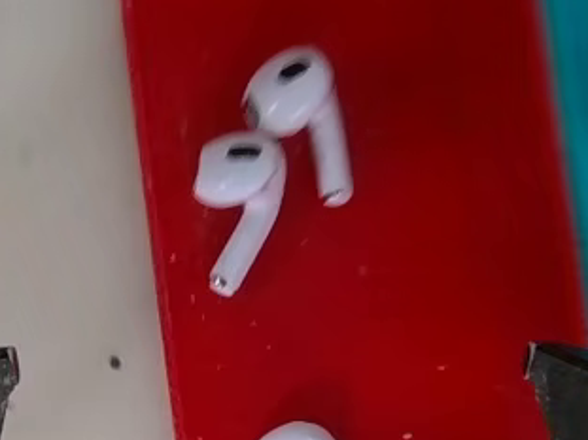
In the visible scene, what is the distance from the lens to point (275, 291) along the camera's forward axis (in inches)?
6.53

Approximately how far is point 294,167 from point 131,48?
44mm

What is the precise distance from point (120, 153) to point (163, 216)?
1.7 cm

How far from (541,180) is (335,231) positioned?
0.146 feet

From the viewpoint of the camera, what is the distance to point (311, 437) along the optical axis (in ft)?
0.503

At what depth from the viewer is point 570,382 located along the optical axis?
9.4 centimetres

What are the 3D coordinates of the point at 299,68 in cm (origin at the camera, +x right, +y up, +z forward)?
(0.1, 3.2, 16.4)

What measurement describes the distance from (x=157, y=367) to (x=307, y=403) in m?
0.034

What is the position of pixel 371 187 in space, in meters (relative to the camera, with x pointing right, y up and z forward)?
(0.017, 0.007, 0.175)

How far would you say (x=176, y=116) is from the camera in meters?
0.167

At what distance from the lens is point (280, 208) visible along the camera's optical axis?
0.169m

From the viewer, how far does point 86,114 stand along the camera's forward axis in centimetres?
16.3

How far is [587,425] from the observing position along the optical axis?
89 mm

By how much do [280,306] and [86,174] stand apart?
5.2cm

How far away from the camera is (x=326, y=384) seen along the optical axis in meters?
0.165

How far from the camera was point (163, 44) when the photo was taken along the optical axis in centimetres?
16.8

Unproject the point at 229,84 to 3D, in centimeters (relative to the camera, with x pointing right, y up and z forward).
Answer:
(-1.5, 3.0, 17.0)

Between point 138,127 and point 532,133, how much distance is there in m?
0.083
